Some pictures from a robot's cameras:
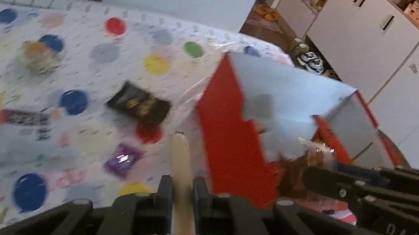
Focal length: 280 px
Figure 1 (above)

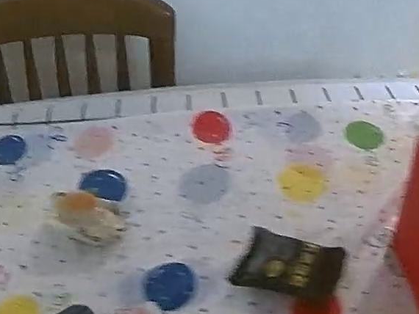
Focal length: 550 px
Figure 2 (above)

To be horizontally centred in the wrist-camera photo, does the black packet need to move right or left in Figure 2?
left
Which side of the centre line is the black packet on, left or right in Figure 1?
left
